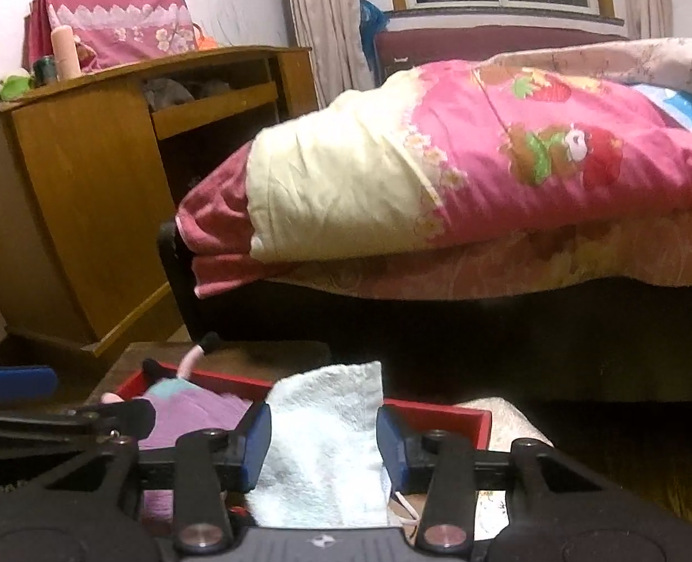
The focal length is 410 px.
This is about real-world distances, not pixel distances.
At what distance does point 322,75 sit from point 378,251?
7.976ft

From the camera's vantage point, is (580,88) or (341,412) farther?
(580,88)

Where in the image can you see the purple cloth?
[191,420]

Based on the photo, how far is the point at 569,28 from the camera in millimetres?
2022

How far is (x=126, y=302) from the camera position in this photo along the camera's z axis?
0.79m

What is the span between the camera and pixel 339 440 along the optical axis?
235mm

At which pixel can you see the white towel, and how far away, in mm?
(325, 431), 240 mm

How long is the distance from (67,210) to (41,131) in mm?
160

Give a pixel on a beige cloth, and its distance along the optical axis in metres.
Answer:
(503, 420), 0.301 metres

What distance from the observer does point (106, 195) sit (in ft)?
2.36

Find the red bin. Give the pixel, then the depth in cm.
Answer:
[431, 414], 23.8 cm

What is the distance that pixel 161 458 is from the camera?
0.08 metres

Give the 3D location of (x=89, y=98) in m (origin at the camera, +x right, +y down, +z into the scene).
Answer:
(-0.490, -0.371, 0.642)

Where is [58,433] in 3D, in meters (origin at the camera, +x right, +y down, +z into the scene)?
(-0.089, 0.046, 0.099)

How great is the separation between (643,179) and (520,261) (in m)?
0.14

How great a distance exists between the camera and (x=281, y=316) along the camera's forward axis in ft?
1.45

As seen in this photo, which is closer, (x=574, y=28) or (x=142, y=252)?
(x=142, y=252)

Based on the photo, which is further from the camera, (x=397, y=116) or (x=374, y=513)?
(x=397, y=116)

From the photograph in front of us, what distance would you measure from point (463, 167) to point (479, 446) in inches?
8.56

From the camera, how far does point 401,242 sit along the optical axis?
34.7cm

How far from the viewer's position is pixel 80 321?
69.5 centimetres
